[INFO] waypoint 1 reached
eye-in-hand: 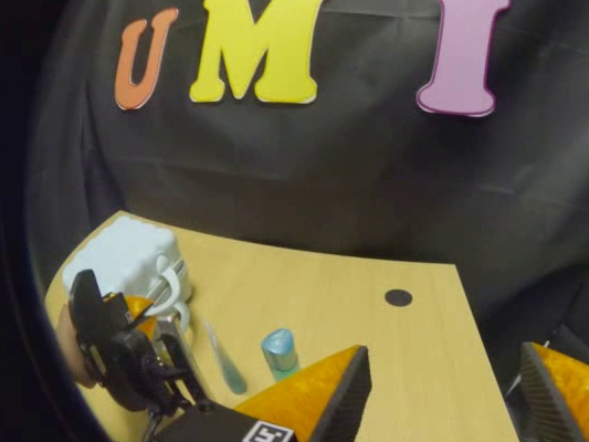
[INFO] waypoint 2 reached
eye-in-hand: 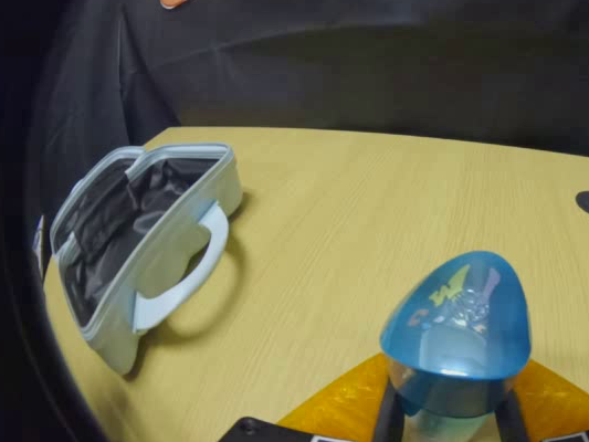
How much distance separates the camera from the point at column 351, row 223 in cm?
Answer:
About 39.7 centimeters
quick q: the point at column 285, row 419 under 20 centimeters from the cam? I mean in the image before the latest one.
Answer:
Yes
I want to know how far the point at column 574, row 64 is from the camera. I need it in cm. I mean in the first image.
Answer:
About 50.9 centimeters
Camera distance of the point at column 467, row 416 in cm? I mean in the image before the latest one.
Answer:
About 39.7 centimeters
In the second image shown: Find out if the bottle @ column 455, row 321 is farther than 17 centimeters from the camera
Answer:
No
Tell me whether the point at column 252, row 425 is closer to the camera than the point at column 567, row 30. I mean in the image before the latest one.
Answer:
Yes
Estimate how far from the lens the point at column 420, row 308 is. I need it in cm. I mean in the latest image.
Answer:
About 9.2 centimeters
